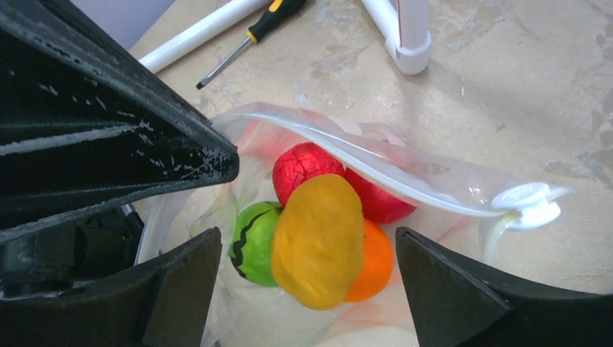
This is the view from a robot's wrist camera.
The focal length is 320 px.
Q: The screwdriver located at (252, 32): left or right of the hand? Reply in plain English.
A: Left, that's it.
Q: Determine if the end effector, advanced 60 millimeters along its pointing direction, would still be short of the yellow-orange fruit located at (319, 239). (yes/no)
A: no
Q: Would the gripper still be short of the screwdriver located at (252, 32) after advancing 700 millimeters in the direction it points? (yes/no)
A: no
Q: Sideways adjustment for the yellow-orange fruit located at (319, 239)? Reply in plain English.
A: Should be 6 millimeters right.
